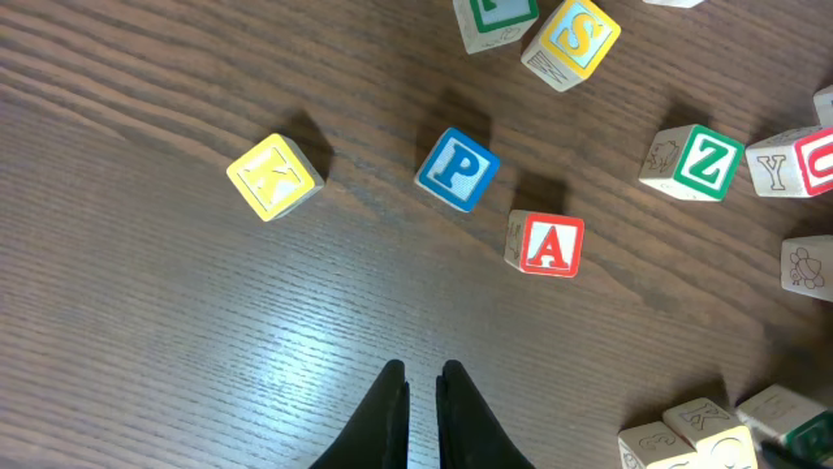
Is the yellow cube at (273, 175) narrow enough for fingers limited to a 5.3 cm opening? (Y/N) Y
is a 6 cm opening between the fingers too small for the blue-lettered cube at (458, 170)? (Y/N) N
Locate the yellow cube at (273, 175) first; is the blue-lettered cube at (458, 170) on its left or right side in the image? right
